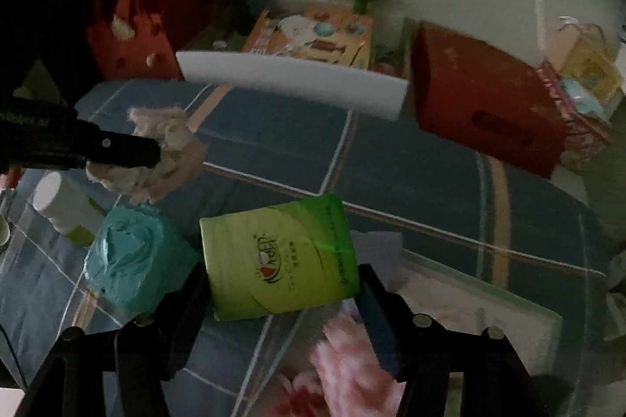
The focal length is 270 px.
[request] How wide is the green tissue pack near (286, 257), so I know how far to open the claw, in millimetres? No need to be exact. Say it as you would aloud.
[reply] Fifty-nine millimetres
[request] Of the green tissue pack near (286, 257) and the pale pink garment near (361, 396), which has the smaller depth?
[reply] The green tissue pack
